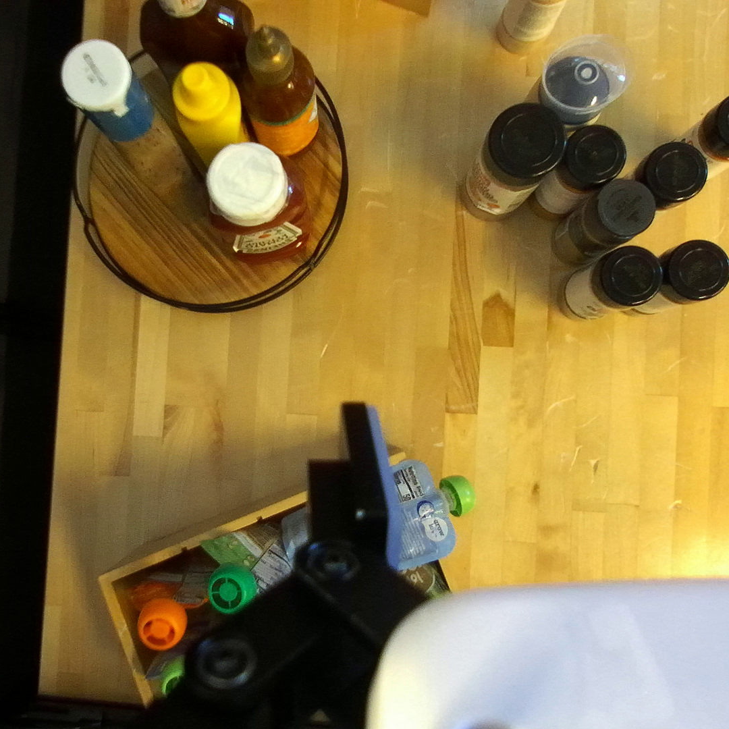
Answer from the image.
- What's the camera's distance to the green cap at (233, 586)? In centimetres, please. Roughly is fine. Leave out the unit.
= 48
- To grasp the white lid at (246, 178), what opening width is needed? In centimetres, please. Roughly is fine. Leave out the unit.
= 5
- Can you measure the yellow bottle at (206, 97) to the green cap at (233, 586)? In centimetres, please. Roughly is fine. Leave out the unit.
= 33
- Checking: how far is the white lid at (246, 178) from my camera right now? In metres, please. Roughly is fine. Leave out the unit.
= 0.47
